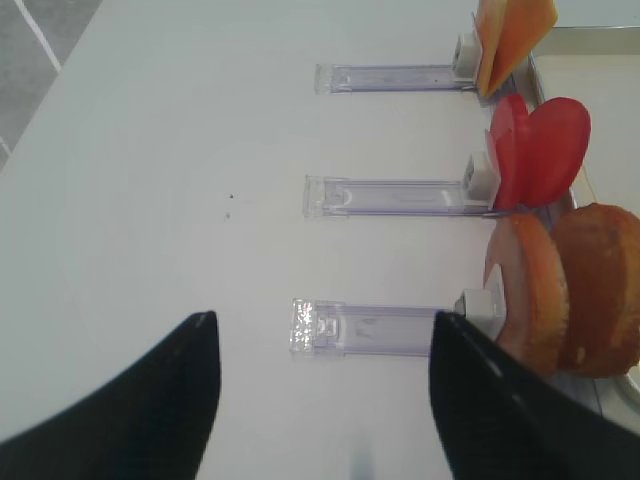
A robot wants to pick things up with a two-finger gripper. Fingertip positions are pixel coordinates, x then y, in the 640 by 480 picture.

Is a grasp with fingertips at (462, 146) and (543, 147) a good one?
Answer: Yes

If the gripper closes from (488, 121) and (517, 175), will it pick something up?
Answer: No

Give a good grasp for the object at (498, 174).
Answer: [[467, 149], [542, 156]]

